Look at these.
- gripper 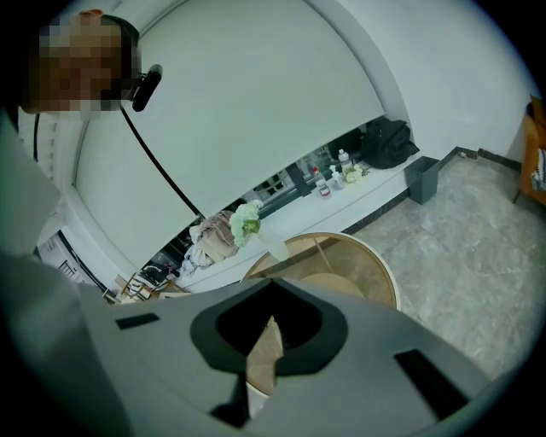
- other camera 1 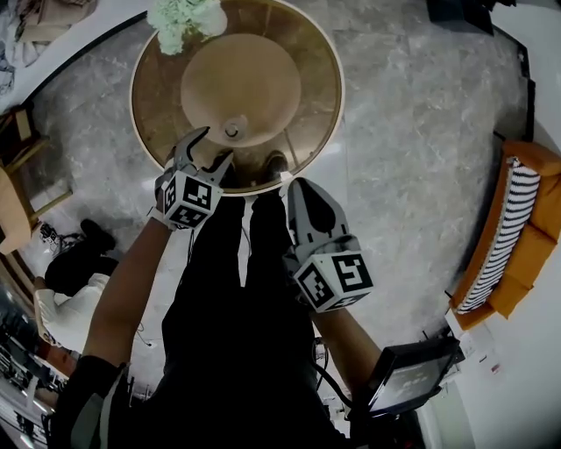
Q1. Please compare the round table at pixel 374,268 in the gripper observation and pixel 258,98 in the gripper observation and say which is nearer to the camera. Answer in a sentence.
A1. For the round table at pixel 374,268 in the gripper observation versus pixel 258,98 in the gripper observation, closer to the camera is the round table at pixel 374,268 in the gripper observation.

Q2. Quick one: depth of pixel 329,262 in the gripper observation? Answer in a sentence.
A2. The distance from the camera to pixel 329,262 in the gripper observation is 58.6cm.

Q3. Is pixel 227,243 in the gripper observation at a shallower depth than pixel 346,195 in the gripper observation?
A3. no

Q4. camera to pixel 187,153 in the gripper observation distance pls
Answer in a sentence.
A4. Looking through the camera, pixel 187,153 in the gripper observation is about 78.2cm away.

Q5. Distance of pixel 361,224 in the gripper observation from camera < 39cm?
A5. no

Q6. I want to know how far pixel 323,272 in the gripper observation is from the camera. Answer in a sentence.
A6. Pixel 323,272 in the gripper observation lies at roughly 62.8cm from the camera.

